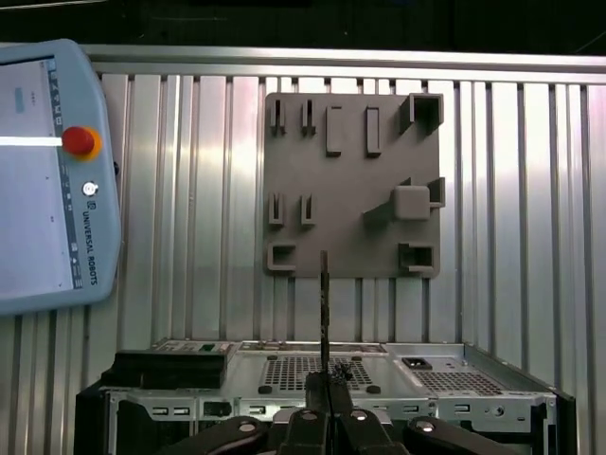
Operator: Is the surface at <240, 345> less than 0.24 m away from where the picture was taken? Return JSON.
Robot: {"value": false}
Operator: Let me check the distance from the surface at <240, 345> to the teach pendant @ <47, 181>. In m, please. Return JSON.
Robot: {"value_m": 0.28}
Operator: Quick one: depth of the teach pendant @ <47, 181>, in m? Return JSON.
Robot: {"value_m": 0.41}
